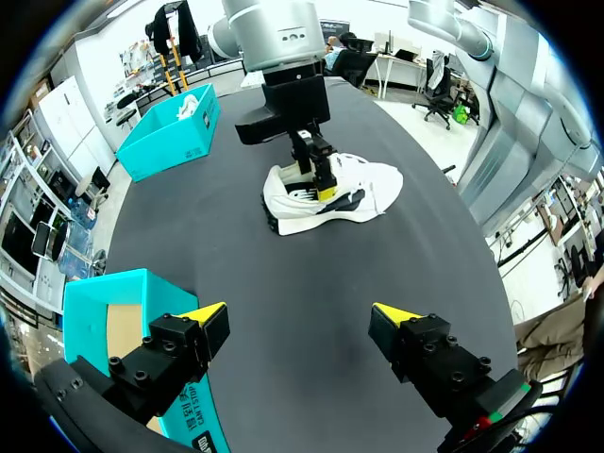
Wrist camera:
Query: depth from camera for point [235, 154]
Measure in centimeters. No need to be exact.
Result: 50
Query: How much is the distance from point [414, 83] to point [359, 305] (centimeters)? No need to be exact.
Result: 439
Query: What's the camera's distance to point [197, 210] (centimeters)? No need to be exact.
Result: 41
